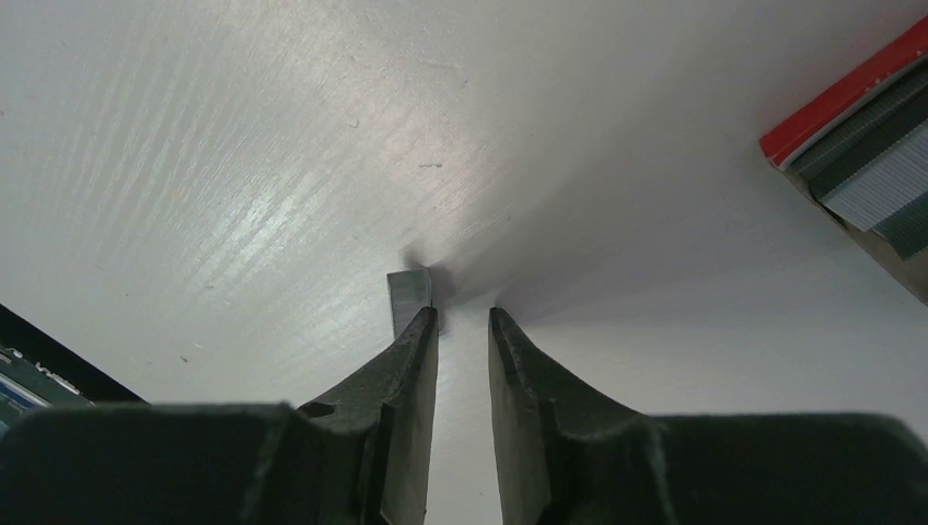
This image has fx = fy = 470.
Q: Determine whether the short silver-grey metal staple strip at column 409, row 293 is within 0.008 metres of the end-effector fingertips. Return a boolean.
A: False
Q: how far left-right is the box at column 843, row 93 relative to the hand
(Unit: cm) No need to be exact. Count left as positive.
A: -7
